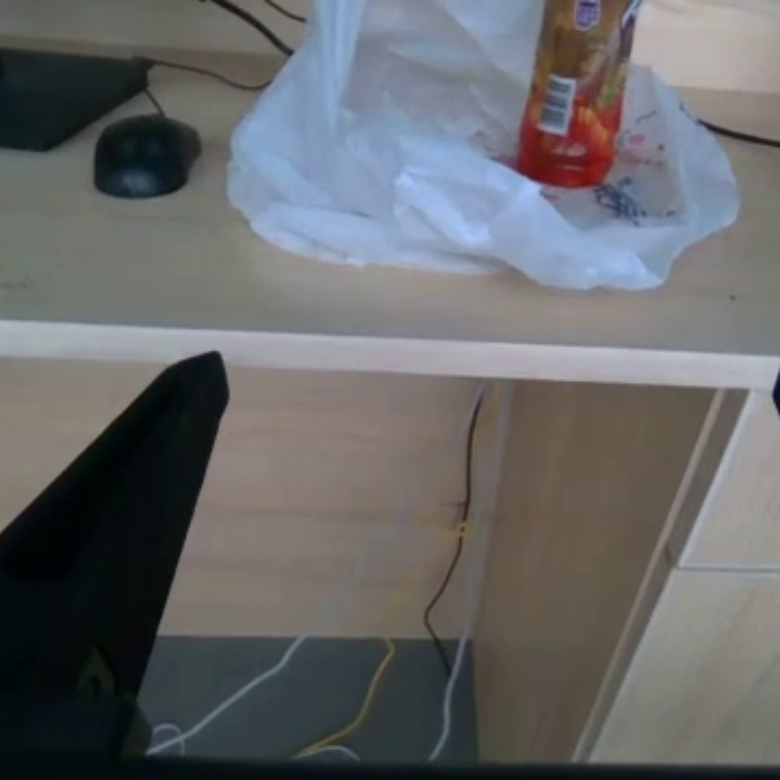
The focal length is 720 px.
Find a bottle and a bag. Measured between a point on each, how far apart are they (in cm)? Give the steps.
Bottle: at (573, 115), depth ~ 44.8 cm
Bag: at (375, 180), depth ~ 32.9 cm
Offset in the image plane ~ 13.6 cm
Depth offset = 44.8 - 32.9 = 11.9 cm
Distance = sqrt(offset in the image plane**2 + depth offset**2) = sqrt(13.6**2 + 11.9**2) = 18.1 cm
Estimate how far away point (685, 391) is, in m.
0.399
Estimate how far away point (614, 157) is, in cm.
47.5
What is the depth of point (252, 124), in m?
0.402
